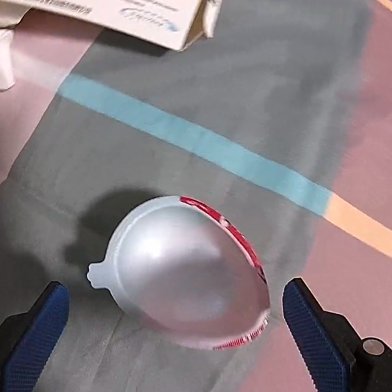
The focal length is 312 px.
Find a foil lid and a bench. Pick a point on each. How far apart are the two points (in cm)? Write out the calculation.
Foil lid: pixel (185, 269), depth: about 13.2 cm
Bench: pixel (282, 89), depth: about 16.2 cm
Gap in the image plane: about 10.9 cm
Depth gap = 16.2 - 13.2 = 3.0 cm
Distance = sqrt(gap in the image plane^2 + depth gap^2) = sqrt(10.9^2 + 3.0^2) = 11.3 cm
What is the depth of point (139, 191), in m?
0.15
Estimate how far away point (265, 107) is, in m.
0.16
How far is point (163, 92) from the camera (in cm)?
15.8
